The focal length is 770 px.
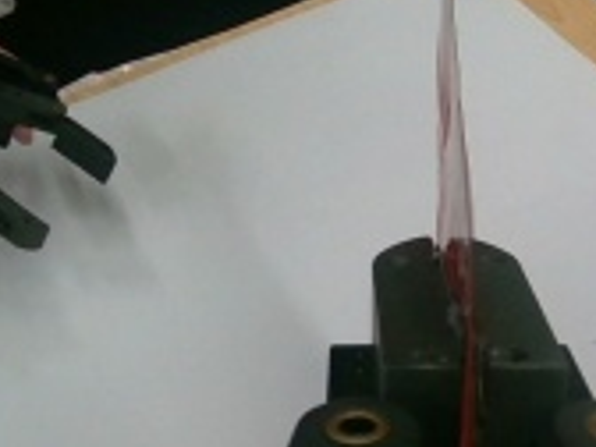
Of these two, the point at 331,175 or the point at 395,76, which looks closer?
the point at 331,175

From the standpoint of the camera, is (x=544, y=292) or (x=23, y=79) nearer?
(x=544, y=292)

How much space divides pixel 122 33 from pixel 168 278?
2.958 ft

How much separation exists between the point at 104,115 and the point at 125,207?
3.79 inches

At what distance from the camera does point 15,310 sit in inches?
18.51

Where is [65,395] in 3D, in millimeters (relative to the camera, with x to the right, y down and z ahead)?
(-124, 93, 424)

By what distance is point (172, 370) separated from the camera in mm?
421

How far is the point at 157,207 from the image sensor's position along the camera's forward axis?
0.501m

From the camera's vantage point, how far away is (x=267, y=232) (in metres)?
0.469

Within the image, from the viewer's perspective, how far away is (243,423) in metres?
0.391

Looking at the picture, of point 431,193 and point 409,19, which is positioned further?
point 409,19

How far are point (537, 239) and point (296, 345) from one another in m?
0.147

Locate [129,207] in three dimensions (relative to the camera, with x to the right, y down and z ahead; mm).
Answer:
(-106, -10, 506)

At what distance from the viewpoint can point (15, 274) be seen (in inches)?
19.20

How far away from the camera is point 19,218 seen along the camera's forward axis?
1.401 feet

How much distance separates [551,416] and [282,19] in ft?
1.846

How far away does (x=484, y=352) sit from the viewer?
0.077 meters
